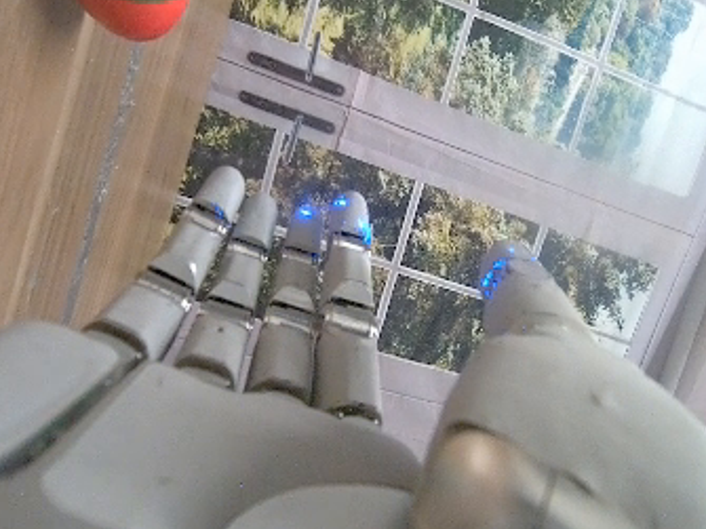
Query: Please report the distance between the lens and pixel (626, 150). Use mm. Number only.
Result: 680
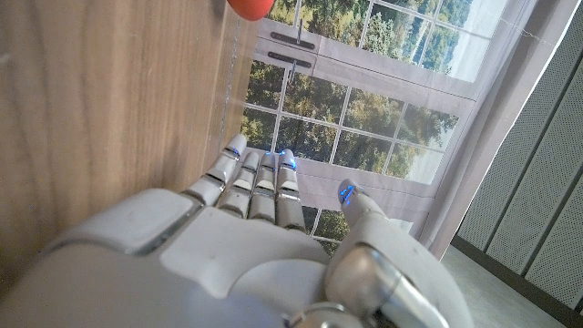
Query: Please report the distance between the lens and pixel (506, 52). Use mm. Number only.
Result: 634
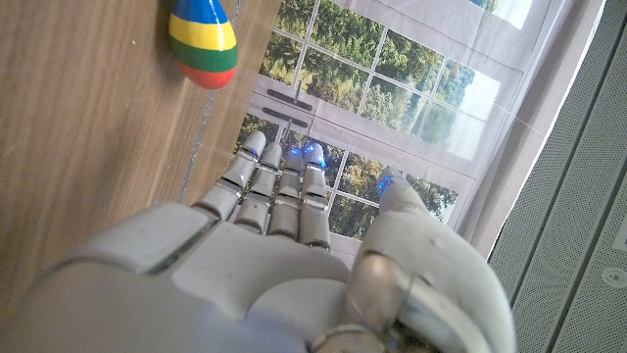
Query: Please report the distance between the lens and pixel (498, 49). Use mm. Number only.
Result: 649
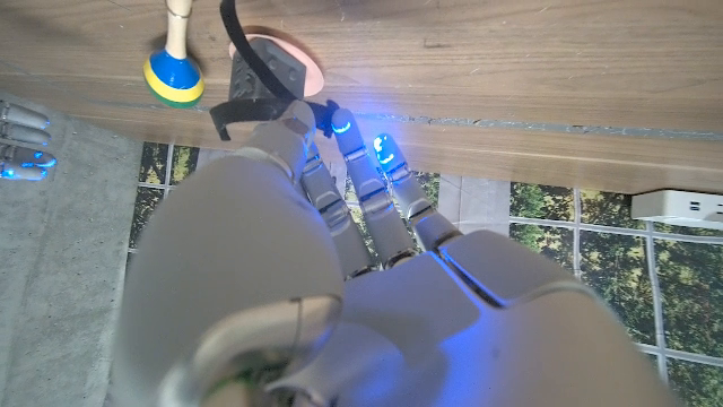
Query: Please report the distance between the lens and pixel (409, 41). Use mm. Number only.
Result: 217
